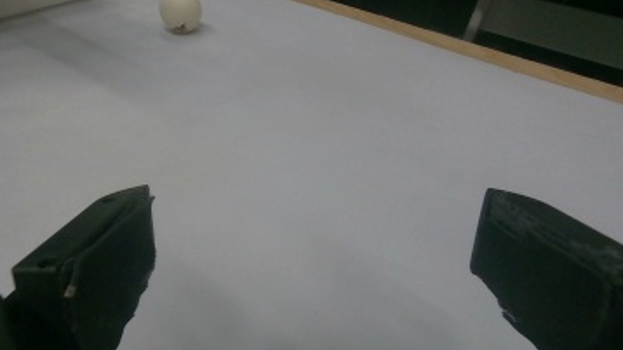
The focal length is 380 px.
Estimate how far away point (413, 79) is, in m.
0.33
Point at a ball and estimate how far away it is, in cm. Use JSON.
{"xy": [178, 9], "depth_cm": 34.7}
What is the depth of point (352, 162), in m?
0.24
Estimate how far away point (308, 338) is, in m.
0.16
